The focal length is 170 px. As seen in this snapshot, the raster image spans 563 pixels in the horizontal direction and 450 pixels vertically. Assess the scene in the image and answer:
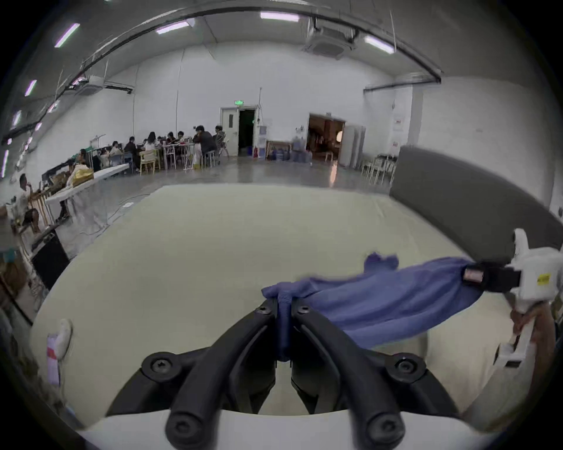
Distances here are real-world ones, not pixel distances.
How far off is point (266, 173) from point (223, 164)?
1780 millimetres

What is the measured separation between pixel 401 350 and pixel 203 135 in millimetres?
4925

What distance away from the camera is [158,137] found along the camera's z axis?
16.271 ft

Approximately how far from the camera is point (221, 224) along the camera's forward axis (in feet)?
2.243

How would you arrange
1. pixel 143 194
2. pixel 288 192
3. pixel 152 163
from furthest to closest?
1. pixel 152 163
2. pixel 143 194
3. pixel 288 192

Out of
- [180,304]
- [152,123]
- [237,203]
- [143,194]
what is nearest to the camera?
[180,304]

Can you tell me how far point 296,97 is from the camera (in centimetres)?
540.1

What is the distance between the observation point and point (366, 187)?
154.70 inches

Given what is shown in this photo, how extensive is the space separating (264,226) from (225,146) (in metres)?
6.140

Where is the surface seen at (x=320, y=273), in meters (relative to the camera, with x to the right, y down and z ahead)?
(0.114, 0.144, 0.476)

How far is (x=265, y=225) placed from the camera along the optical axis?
2.321ft

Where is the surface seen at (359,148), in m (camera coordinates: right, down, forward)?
(3.075, -3.050, 5.762)

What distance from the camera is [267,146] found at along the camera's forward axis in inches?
232.98

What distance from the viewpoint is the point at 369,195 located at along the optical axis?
1272mm

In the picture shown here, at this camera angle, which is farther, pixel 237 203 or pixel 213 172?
pixel 213 172

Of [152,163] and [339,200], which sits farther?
[152,163]

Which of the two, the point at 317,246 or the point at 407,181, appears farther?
the point at 407,181

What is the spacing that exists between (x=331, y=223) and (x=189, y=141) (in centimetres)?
492.5

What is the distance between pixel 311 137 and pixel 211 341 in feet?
26.509

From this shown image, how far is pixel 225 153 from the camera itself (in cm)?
623.7

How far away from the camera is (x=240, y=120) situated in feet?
19.283

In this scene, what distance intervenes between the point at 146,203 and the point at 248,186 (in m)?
0.729

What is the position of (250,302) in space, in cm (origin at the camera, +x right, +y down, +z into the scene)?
(-7.5, 18.6, 37.2)
